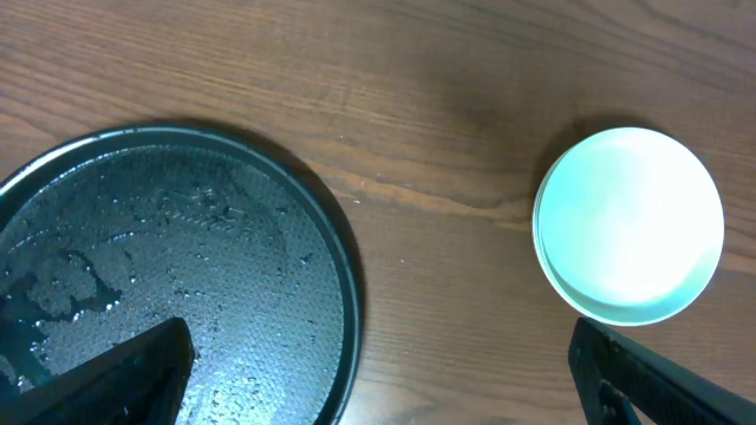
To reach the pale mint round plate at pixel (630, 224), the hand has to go right.
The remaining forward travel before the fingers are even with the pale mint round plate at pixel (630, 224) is 273 mm.
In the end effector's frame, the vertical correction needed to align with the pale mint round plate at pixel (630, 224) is 101 mm down.
